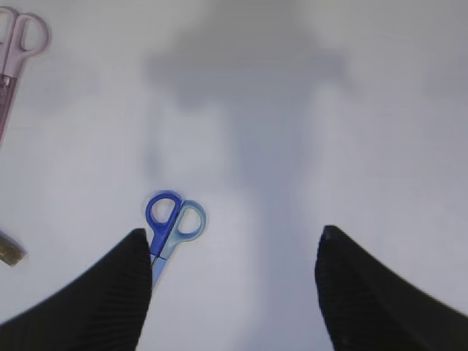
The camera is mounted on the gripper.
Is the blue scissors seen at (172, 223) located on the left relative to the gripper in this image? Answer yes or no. yes
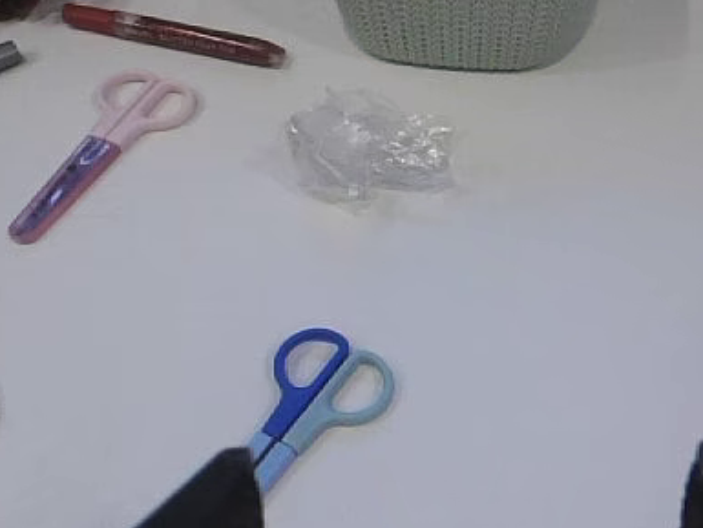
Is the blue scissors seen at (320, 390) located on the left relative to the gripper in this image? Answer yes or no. yes
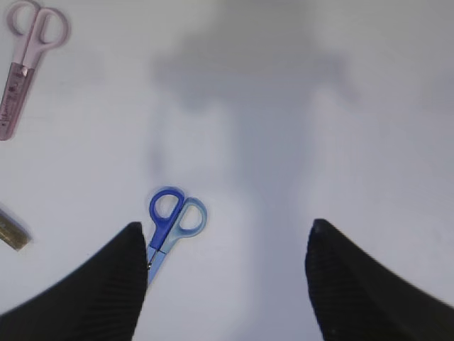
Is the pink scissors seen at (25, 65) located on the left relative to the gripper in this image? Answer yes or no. yes
